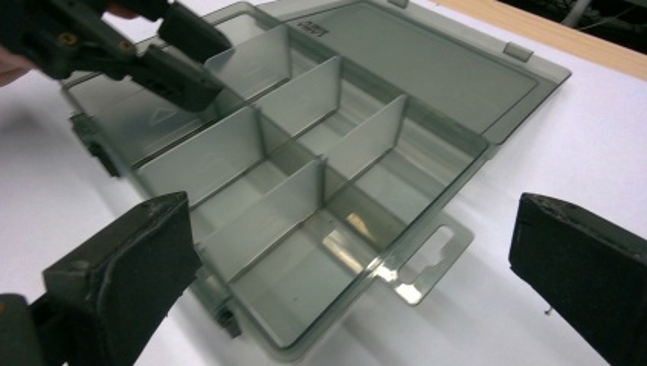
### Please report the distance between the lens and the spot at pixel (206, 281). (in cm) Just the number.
11.8

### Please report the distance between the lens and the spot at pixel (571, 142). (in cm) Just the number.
21.3

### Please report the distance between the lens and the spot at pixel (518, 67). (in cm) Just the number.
25.8

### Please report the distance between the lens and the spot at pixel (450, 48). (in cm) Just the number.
27.5

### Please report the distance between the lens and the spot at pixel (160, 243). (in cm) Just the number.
7.1

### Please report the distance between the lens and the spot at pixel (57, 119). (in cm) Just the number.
22.0

